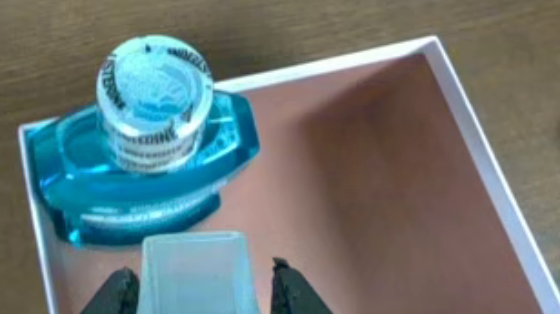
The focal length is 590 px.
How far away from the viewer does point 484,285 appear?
0.295m

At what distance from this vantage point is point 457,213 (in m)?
0.298

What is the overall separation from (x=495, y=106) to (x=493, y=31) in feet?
0.182

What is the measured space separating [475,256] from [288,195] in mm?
100

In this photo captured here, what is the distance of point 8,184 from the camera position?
30.6 cm

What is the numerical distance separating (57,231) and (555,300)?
0.685ft

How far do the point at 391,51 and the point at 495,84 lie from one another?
0.147 m

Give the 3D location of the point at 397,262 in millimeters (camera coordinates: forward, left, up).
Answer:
(340, -63, -57)

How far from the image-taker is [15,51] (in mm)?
328

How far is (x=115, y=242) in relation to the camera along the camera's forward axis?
0.264 meters

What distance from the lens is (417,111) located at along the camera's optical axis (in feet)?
0.997

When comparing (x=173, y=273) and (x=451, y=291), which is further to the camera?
(x=451, y=291)

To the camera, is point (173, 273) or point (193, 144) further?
point (193, 144)

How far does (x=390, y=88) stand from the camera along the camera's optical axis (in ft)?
1.052

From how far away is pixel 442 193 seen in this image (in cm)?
30.5

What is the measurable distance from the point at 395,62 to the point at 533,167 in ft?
0.479

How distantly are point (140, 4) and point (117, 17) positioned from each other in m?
0.017

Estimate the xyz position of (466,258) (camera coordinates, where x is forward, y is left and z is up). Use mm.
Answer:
(303, -89, -48)

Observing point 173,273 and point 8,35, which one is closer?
point 173,273

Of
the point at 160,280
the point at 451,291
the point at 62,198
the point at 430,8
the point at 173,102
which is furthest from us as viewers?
the point at 430,8

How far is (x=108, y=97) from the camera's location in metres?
0.149

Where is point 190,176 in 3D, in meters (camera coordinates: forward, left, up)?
(0.195, 0.030, -0.006)

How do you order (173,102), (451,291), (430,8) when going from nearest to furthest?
(173,102), (451,291), (430,8)
